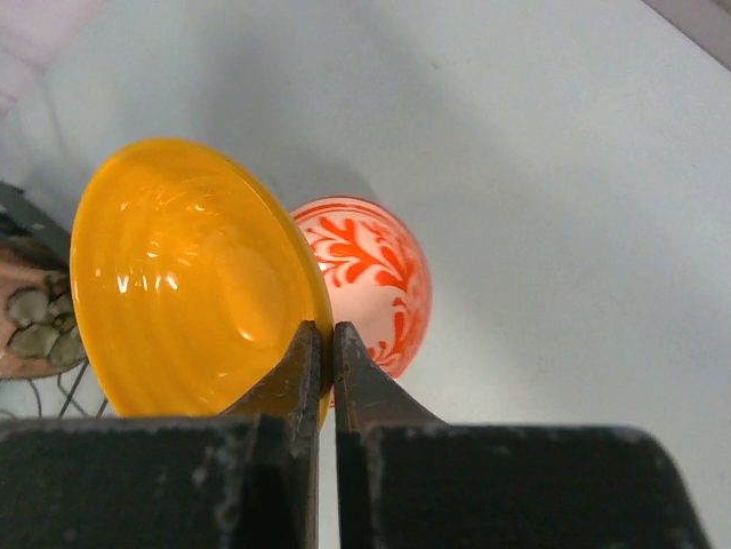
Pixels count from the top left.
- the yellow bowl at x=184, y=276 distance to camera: 19 centimeters
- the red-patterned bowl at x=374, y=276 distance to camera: 30 centimeters
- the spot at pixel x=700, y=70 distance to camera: 27 centimeters
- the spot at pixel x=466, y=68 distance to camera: 32 centimeters
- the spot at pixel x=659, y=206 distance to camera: 27 centimeters
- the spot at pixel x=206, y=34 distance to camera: 42 centimeters
